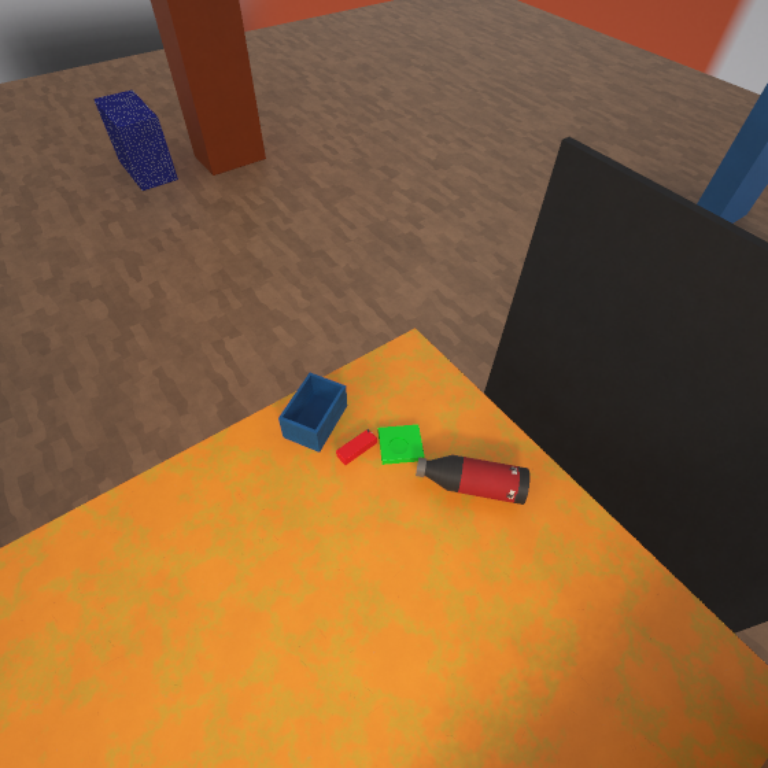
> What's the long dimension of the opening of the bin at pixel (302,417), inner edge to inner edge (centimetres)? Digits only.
9
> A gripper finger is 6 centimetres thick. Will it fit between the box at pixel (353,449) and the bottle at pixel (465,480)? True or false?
True.
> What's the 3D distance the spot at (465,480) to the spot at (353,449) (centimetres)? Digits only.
19
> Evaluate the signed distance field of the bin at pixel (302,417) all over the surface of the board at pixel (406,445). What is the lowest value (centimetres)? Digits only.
7
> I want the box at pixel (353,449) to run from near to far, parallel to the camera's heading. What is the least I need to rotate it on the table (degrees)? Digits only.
48
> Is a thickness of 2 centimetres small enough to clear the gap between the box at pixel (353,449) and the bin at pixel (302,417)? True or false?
True.
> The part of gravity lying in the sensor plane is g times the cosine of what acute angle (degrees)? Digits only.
53
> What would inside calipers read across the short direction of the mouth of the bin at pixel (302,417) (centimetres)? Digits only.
6
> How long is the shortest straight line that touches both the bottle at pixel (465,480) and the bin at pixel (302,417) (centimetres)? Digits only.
16
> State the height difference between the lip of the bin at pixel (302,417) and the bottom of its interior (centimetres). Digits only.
5
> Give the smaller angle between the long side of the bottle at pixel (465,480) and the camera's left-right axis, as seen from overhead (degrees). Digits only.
11
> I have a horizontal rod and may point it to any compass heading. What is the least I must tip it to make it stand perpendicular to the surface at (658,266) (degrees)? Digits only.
0
